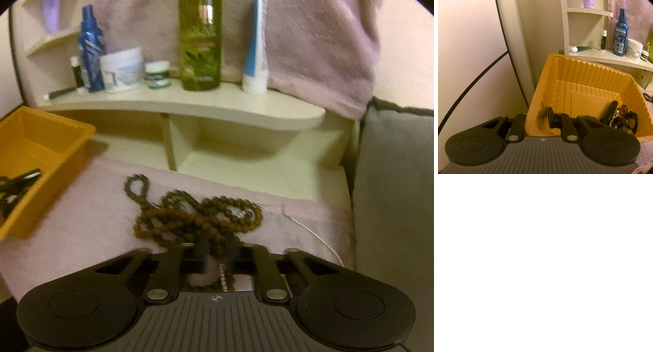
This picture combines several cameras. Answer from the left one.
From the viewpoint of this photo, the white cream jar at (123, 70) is 219 millimetres away.
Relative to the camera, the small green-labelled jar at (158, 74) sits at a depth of 222 millimetres.
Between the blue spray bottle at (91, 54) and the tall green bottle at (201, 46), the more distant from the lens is the blue spray bottle.
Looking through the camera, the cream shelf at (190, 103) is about 193 millimetres away.
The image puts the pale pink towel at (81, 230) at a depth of 196 millimetres.
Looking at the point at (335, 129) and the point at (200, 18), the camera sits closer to the point at (200, 18).
